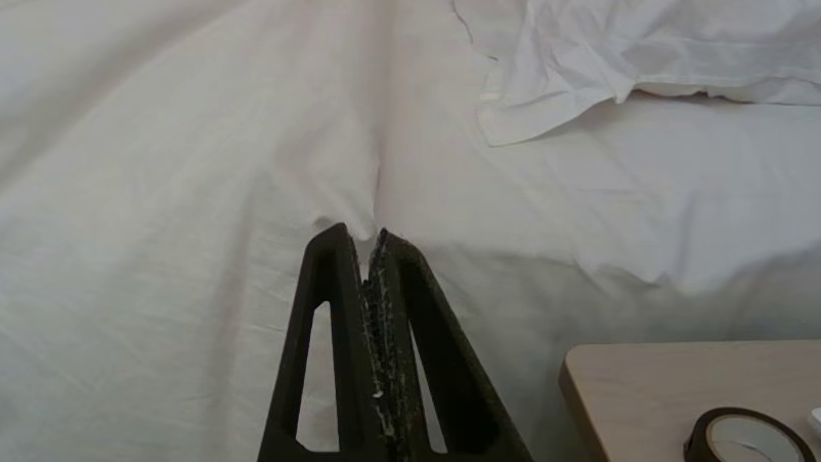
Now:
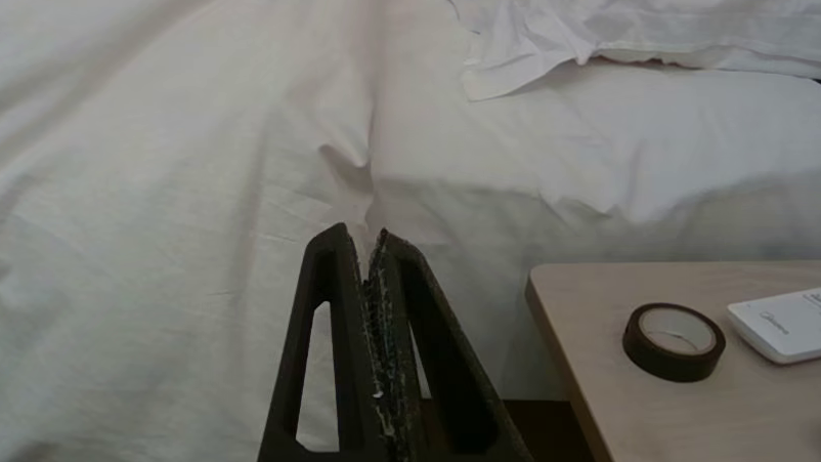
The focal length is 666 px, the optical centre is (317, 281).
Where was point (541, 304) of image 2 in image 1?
[578, 396]
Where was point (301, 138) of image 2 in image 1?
[293, 208]
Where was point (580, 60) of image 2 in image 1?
[619, 100]
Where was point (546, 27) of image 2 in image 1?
[578, 60]
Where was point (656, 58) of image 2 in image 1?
[702, 92]
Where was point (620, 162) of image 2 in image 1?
[669, 222]
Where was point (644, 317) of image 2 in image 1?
[712, 427]
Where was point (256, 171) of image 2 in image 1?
[238, 249]
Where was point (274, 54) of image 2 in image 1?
[261, 102]
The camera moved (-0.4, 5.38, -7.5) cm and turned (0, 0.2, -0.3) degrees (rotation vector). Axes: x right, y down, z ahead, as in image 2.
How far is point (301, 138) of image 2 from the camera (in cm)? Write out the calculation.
In image 1: (293, 208)
Lens distortion: small
With the camera's turn undone = (293, 208) rotated by (0, -0.2, 0.3) degrees = (291, 208)
Disparity in y = 208 − 138 = 70 px
Pixels from centre = 208 − 281 = -73 px
Depth = (focal length × move down − pixels from centre × move ahead) / disparity = (666 × 5.38 − (-73) × (-7.5)) / 70 = (3583.08 − 547.5) / 70 = 3035.58 / 70 = 43.4 cm
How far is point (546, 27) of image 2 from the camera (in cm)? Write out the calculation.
In image 1: (578, 60)
Lens distortion: small
With the camera's turn undone = (578, 60) rotated by (0, -0.2, 0.3) degrees = (576, 62)
Disparity in y = 62 − 27 = 35 px
Pixels from centre = 62 − 281 = -219 px
Depth = (focal length × move down − pixels from centre × move ahead) / disparity = (666 × 5.38 − (-219) × (-7.5)) / 35 = (3583.08 − 1642.5) / 35 = 1940.58 / 35 = 55.4 cm
